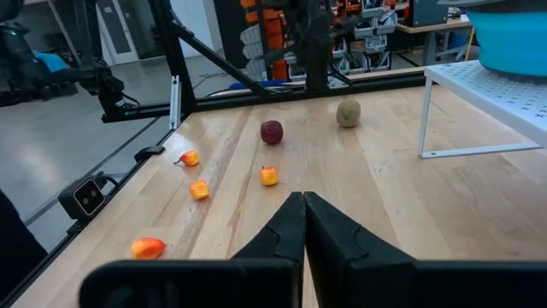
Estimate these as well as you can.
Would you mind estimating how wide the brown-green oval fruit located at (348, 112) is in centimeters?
4.4 cm

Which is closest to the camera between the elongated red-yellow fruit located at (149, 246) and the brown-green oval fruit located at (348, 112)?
The elongated red-yellow fruit

